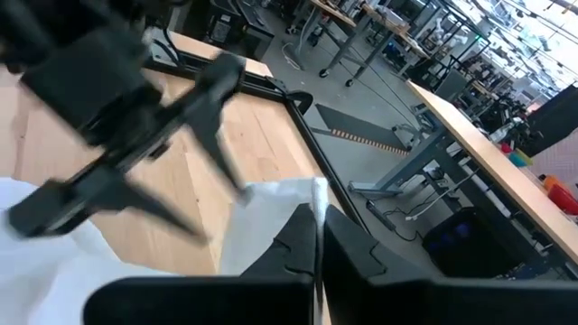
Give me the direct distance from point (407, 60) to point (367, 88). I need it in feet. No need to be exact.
It's about 5 feet.
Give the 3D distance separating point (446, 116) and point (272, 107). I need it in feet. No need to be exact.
That's roughly 5 feet.
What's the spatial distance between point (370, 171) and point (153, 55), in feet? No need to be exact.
Approximately 8 feet.
